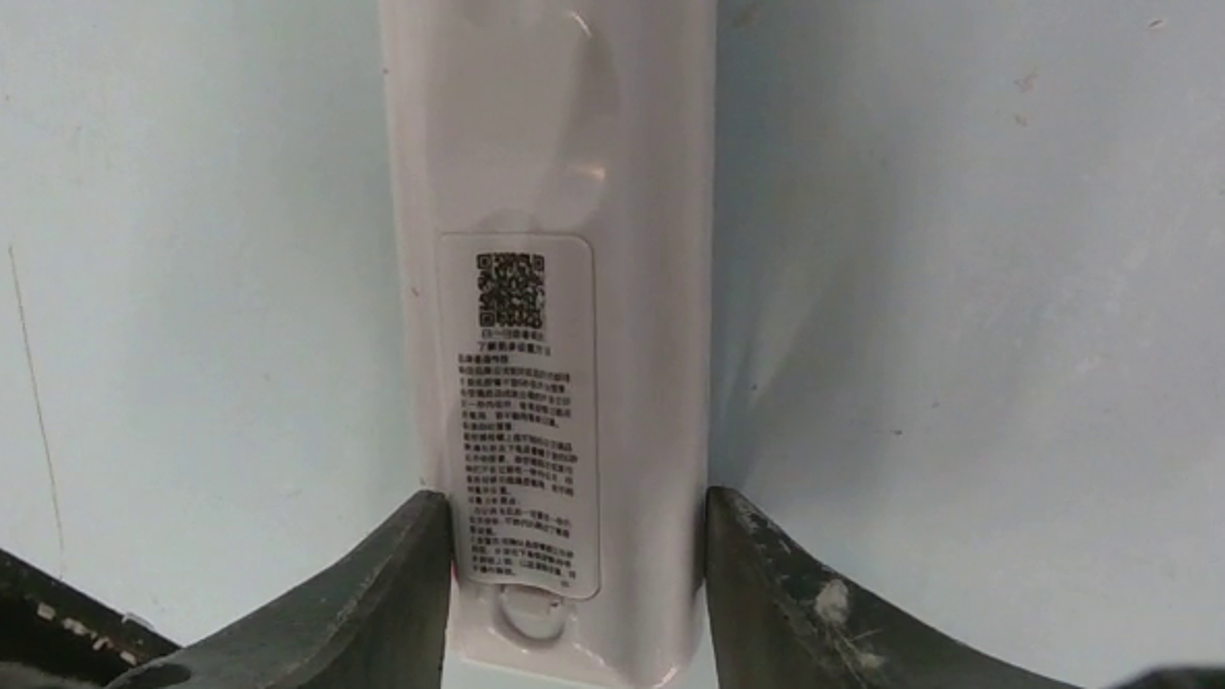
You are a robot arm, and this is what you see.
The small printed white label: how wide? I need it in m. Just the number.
0.022

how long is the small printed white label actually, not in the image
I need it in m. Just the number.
0.053

